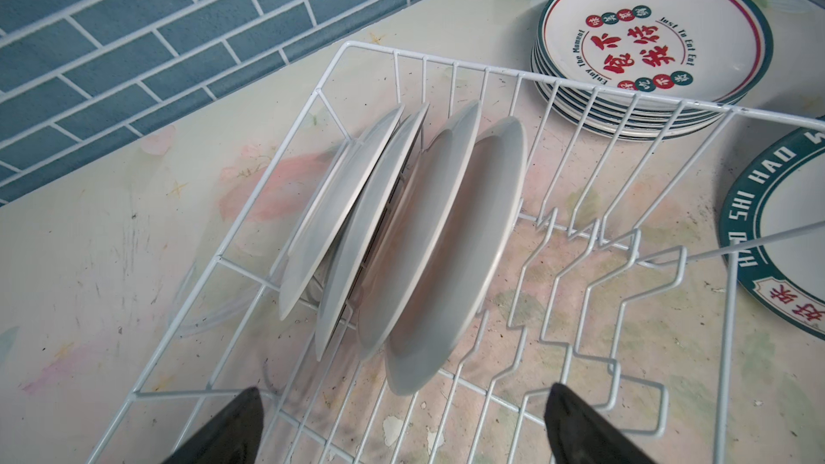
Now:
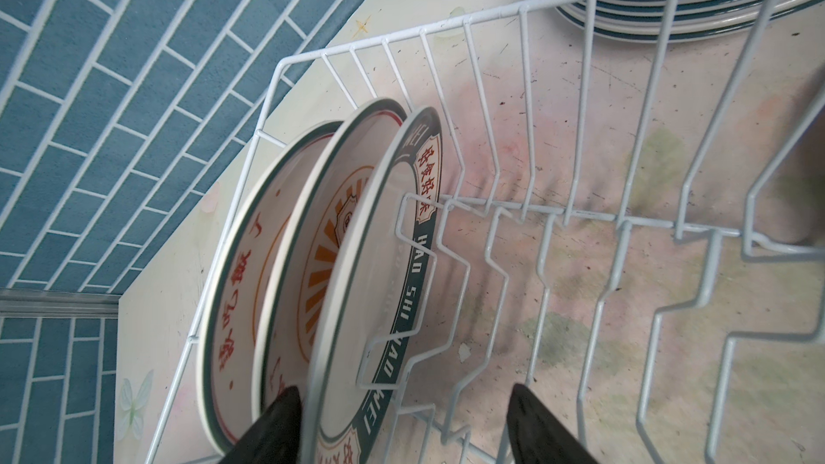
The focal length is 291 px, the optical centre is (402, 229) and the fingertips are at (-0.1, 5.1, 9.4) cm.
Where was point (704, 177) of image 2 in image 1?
[610, 218]
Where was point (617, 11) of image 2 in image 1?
[574, 103]
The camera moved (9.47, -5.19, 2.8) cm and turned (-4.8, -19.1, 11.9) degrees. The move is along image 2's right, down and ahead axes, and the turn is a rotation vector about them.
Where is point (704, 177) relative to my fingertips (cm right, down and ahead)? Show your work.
Match in image 1: (610, 218)
Lens distortion: small
Without the rotation = (610, 218) rotated by (4.8, 19.1, -11.9) degrees = (803, 110)
Parallax in x = 803 − 704 = 99 px
Pixels from centre = 803 − 402 = 401 px
Depth = (focal length × move right − pixels from centre × move ahead) / parallax = (291 × 9.47 − 401 × 2.8) / 99 = (2755.77 − 1122.8) / 99 = 1632.97 / 99 = 16.5 cm
Right of the camera ≈ 17.2 cm
Down from the camera ≈ -2.8 cm
Offset = (right, down, depth) − fingertips = (17.2, -2.8, 16.5) − (-0.1, 5.1, 9.4) = (17.3, -7.9, 7.1) cm
Between the fingers? no
